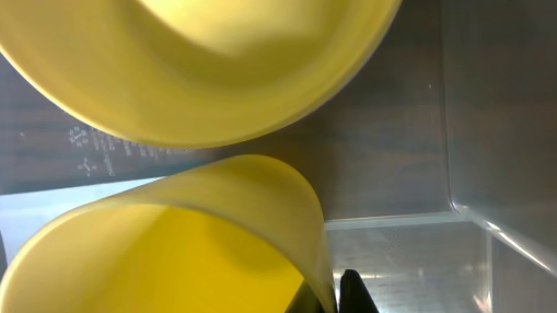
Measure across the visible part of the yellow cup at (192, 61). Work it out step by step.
True span ≈ 9.1 cm
Opposite edges: (10, 61), (364, 61)
Apparent span = 364 − 10 = 354 px
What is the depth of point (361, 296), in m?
0.08
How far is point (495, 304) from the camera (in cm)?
16.6
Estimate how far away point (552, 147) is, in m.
0.15
